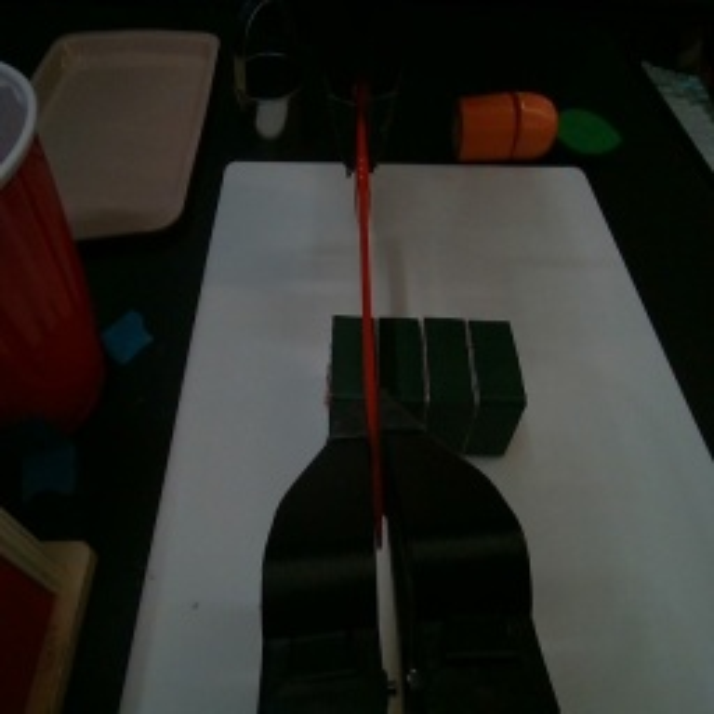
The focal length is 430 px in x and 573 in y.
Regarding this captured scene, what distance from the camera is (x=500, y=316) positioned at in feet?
0.874

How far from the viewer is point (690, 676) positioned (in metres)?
0.178

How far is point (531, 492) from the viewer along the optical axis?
21.3 centimetres

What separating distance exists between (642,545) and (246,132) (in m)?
0.336

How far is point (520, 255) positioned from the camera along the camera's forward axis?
0.947 feet

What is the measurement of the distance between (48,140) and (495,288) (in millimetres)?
357

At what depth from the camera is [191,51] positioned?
0.405 m

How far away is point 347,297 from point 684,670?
21.2 cm

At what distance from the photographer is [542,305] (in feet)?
0.886

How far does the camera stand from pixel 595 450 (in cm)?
22.5

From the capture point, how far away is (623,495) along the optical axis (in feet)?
0.702

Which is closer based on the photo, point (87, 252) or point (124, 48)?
point (87, 252)

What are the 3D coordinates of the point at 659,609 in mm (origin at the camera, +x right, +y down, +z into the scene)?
(135, 82, 190)

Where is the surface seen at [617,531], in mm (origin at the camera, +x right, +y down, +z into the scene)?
(125, 60, 205)

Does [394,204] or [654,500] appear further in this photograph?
[394,204]

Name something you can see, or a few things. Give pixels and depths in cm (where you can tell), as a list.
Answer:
- knife (363,252)
- red cup (29,252)
- orange toy (506,124)
- white cutting board (556,308): 27.0 cm

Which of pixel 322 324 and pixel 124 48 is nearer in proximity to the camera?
pixel 322 324
